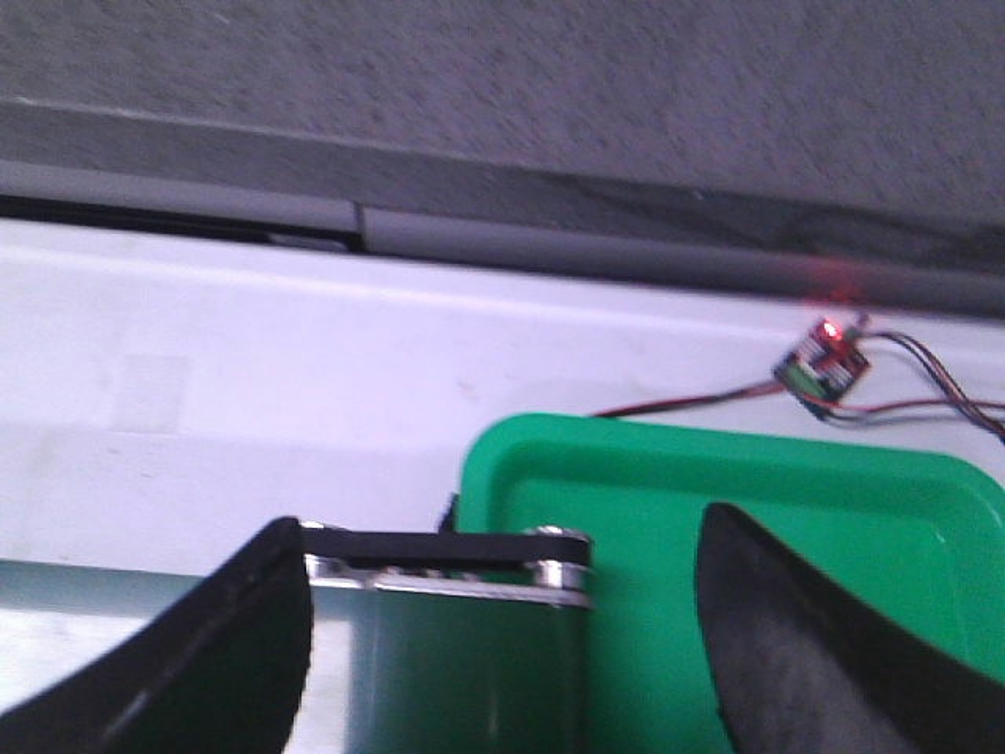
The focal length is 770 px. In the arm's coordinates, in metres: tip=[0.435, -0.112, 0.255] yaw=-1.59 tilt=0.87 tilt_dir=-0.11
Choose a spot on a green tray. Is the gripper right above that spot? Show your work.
Green tray: pixel (833, 511)
Going straight down, the gripper lands at: (465, 695)
Error right in the picture ≈ 0.179 m
Error up in the picture ≈ 0.087 m
Picture right, in the arm's axes = (cos(yaw), sin(yaw)) = (cos(-1.59), sin(-1.59)) = (-0.019, -1.000)
Picture up, in the arm's axes = (-sin(yaw), cos(yaw)) = (1.000, -0.019)
Move = error right · picture right + error up · picture up = 0.179 · (-0.019, -1.000) + 0.087 · (1.000, -0.019) = (0.084, -0.181) m
Target = tip + move = (0.435, -0.112) + (0.084, -0.181) = (0.519, -0.293) m
Distance to move = √(0.084² + (-0.181)²) = 0.200 m
Lined up (within 0.02 m)? 0.200 ≥ 0.02, so no
